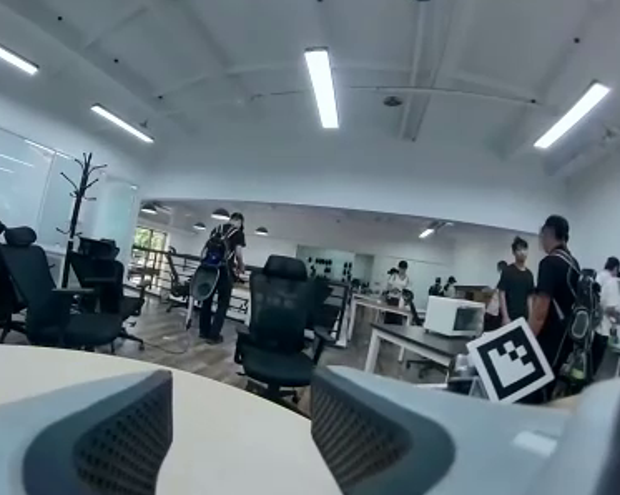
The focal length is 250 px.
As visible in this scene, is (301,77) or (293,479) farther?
(301,77)

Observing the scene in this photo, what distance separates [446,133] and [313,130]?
225.6 centimetres

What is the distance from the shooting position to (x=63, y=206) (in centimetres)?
299.3

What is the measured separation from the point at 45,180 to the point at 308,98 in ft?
14.91

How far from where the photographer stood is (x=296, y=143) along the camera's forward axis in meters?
4.39

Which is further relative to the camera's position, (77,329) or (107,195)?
(107,195)

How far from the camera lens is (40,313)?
916mm

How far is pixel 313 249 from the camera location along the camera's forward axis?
5.24 metres

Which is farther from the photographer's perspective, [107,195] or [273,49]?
[107,195]

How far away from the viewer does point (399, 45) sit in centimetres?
246.3

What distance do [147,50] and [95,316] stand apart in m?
3.62

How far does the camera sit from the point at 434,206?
153.60 inches

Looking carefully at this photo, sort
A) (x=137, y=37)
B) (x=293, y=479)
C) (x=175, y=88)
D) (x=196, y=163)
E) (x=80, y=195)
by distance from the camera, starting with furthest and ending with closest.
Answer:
(x=196, y=163)
(x=175, y=88)
(x=137, y=37)
(x=80, y=195)
(x=293, y=479)

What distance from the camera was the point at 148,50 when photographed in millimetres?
2509

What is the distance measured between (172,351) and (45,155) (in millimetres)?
3875

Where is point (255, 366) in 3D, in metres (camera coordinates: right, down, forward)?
(-0.308, 0.726, 1.409)

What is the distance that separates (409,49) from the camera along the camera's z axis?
97.64 inches

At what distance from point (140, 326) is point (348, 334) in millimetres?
3473

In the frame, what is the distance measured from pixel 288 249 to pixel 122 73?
14.844 ft

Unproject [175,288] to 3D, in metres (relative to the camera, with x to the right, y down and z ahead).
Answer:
(-2.245, 0.701, 3.779)

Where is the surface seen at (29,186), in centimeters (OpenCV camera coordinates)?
(-428.4, -102.8, 232.3)

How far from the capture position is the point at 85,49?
2.07 metres

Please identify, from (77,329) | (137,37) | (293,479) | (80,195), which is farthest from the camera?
(137,37)
